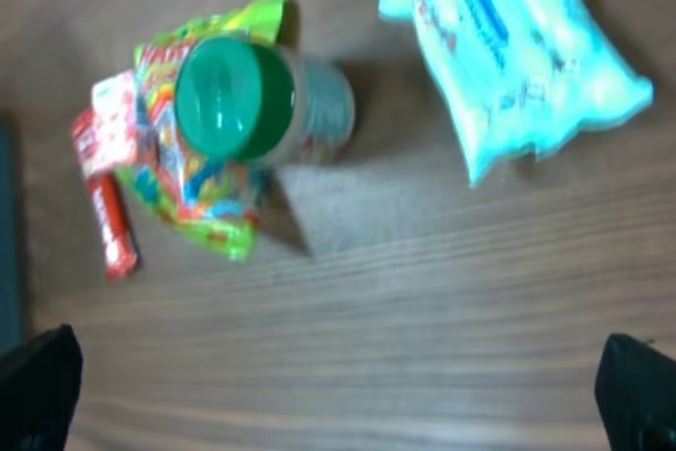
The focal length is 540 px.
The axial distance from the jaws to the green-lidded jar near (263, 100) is 6.8 inches.
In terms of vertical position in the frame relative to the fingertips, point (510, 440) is further down.
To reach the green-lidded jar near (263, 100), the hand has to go left.
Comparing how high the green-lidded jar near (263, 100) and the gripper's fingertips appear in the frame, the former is higher.
